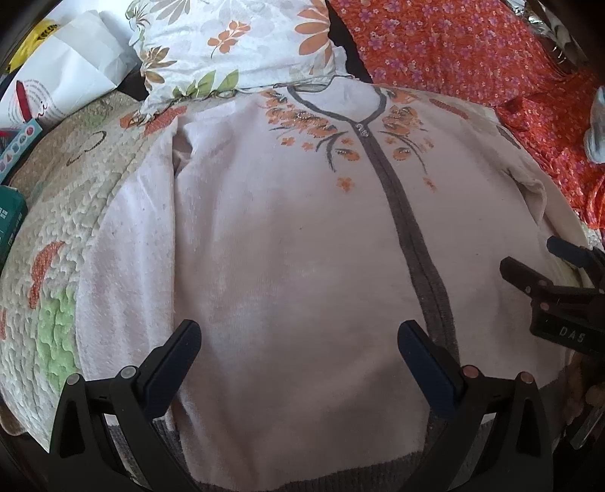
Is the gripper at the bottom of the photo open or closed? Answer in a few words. It is open.
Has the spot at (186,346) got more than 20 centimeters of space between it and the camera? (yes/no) No.
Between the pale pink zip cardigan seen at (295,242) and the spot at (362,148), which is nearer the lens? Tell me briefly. The pale pink zip cardigan seen at (295,242).
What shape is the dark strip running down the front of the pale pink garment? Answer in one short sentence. It is a long, narrow, slightly curved band.
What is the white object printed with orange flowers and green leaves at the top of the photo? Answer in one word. Pillow
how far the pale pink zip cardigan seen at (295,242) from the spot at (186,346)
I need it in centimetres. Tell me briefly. Just about 10.3 centimeters.
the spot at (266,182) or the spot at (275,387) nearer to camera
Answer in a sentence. It's the spot at (275,387).
